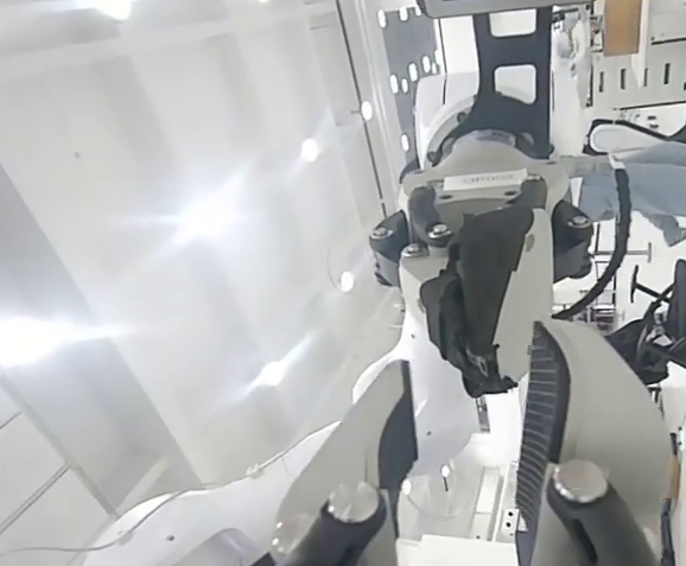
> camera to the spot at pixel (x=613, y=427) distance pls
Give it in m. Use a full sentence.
From the viewpoint of this photo, the spot at pixel (x=613, y=427) is 0.085 metres away.
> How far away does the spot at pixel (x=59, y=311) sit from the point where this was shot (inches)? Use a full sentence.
The z-distance from the camera to the spot at pixel (x=59, y=311) is 186.0 inches.
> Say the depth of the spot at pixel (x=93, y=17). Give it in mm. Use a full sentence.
From the viewpoint of this photo, the spot at pixel (x=93, y=17) is 5017 millimetres away.
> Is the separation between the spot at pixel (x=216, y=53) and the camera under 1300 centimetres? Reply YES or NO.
YES
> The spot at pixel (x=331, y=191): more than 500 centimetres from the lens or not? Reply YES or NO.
YES
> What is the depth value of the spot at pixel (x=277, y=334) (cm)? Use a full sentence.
The estimated depth of the spot at pixel (x=277, y=334) from the camera is 560.3 centimetres.
